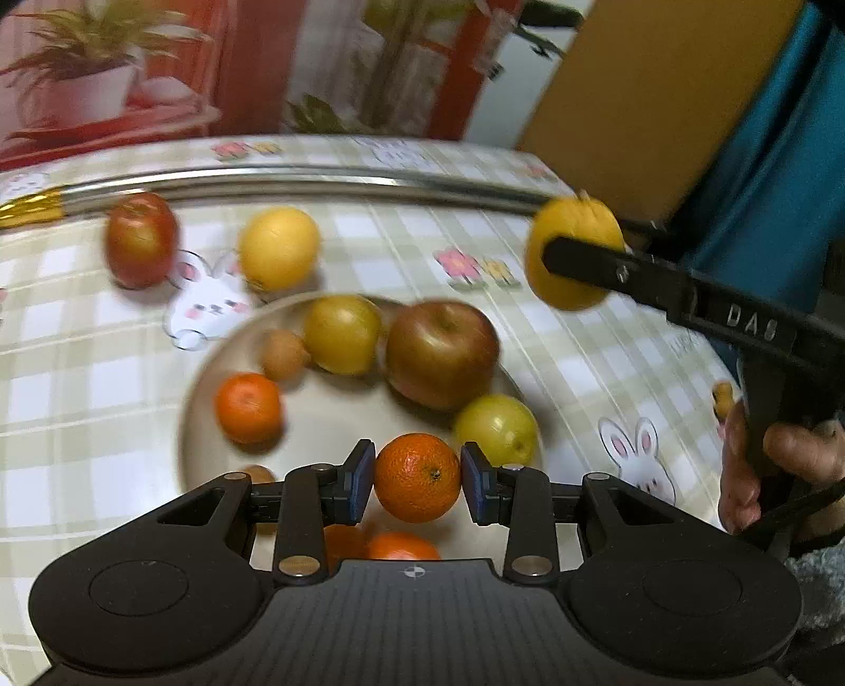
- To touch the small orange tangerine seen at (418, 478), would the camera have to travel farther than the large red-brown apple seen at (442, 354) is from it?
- no
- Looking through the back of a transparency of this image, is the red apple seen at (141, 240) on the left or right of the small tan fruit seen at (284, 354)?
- right
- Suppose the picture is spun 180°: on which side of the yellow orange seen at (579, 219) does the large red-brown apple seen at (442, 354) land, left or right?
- right
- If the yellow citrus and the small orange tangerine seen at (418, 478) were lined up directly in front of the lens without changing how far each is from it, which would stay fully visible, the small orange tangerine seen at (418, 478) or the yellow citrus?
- the small orange tangerine
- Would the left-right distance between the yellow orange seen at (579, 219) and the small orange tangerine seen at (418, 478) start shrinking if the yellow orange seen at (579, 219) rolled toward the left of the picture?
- yes
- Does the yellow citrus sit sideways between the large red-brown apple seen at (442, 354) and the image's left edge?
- yes
